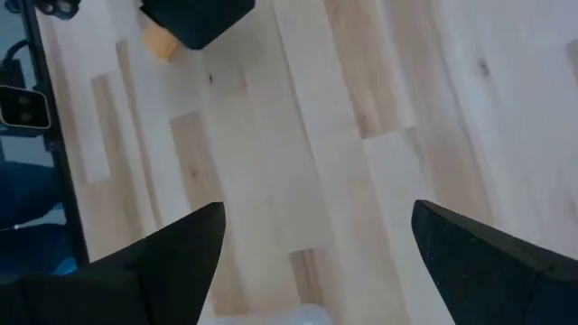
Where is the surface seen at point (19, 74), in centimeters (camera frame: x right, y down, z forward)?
(-29.6, -9.8, 31.4)

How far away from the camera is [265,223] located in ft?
0.880

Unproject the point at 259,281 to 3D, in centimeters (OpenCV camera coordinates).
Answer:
(-3.0, 10.8, 27.0)

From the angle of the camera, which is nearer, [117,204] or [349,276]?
[349,276]

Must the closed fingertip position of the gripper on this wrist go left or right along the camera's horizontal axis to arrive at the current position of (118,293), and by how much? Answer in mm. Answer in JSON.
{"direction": "left", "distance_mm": 42}

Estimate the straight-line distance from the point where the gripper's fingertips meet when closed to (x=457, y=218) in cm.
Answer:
4.5

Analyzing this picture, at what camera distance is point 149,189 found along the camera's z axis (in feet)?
0.989

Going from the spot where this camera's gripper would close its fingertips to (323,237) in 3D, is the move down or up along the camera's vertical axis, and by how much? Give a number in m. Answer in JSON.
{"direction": "down", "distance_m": 0.045}

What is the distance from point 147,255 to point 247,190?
0.208m

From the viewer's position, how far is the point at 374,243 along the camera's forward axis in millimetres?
243

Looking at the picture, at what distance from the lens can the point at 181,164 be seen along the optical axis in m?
0.291

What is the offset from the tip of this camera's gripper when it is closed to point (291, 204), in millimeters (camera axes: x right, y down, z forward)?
(-11, 17, 152)

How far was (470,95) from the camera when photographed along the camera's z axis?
0.223m

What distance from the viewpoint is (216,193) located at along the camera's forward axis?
281 millimetres

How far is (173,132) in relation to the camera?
11.54 inches

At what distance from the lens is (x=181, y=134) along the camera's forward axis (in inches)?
11.44

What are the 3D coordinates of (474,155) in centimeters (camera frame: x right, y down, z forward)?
(14.0, -0.7, 22.3)

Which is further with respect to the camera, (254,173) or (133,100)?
(133,100)

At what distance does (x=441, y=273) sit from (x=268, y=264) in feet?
0.656

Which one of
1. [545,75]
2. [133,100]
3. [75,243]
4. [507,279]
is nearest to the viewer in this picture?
[507,279]

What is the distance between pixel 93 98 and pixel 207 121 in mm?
146

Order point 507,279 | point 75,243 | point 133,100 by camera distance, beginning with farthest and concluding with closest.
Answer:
point 75,243 → point 133,100 → point 507,279

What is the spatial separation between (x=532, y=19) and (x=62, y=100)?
456 millimetres

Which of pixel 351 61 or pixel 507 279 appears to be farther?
pixel 351 61

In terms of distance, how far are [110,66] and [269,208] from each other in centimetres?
23.4

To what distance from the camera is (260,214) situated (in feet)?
0.884

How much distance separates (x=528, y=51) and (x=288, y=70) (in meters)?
0.184
